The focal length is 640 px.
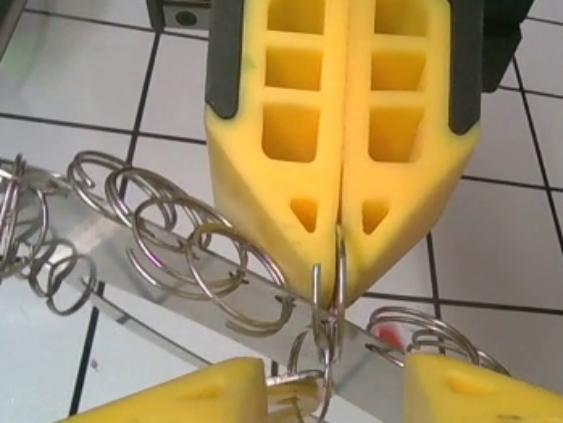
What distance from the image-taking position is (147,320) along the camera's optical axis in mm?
361

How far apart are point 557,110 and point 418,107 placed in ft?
1.486

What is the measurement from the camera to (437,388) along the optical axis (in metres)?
0.079

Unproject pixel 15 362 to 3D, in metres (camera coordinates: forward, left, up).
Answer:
(0.338, 0.134, -0.076)

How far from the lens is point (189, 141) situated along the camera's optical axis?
16.93 inches

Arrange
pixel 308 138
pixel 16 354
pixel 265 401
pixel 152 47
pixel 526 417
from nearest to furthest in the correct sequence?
pixel 526 417 → pixel 265 401 → pixel 308 138 → pixel 16 354 → pixel 152 47

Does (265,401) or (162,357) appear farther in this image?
(162,357)

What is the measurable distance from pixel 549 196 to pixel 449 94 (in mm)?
385

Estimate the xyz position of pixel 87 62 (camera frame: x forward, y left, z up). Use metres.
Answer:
(0.451, 0.137, 0.106)

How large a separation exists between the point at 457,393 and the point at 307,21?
76 mm

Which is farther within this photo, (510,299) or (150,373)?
(510,299)

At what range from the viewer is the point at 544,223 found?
445 mm

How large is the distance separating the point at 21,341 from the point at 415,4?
0.972ft

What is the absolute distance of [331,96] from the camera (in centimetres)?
11.4

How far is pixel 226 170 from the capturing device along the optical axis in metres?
0.117

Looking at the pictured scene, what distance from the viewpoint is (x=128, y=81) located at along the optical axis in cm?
44.8

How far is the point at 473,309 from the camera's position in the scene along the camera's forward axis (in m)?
0.399
